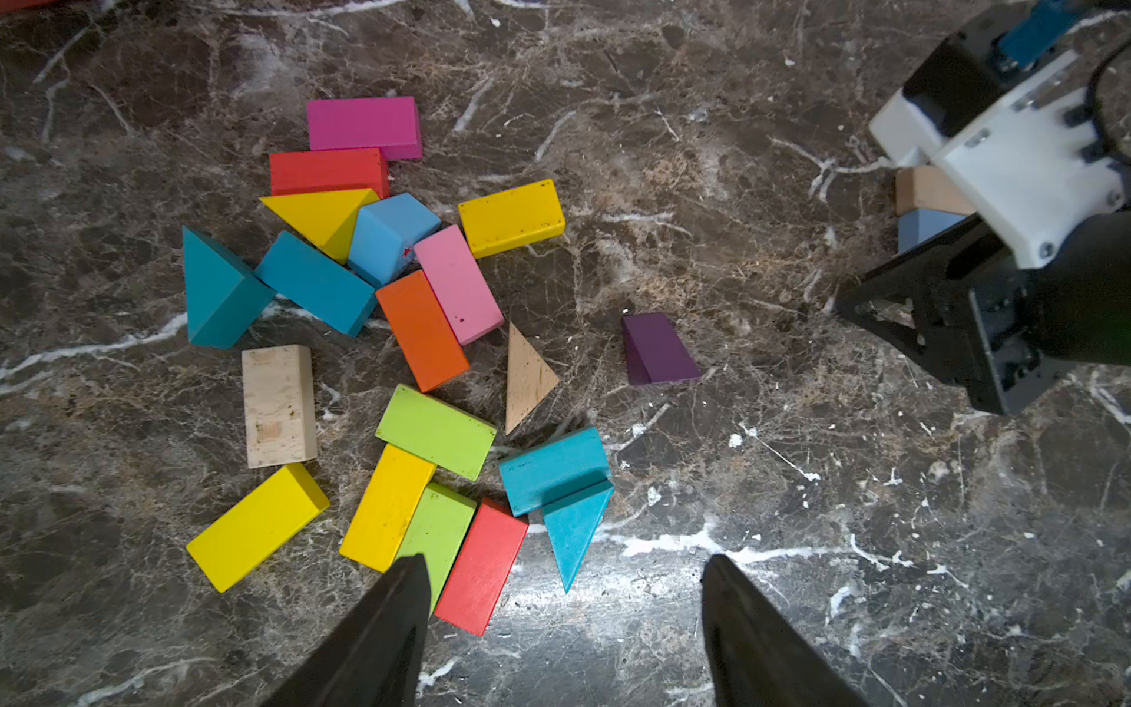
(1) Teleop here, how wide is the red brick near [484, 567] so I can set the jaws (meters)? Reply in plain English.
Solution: About 0.03 m, judging by the image.
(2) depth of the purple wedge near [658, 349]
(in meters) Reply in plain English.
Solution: Approximately 0.23 m.
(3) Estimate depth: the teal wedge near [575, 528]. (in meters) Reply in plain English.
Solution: The teal wedge near [575, 528] sits about 0.21 m away.
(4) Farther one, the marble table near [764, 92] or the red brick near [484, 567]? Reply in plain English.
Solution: I think the marble table.
